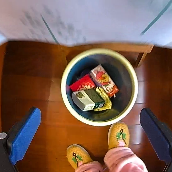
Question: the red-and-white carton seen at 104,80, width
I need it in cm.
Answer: 6 cm

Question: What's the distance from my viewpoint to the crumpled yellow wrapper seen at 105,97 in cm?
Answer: 46 cm

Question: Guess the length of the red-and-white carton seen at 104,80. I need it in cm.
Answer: 13 cm

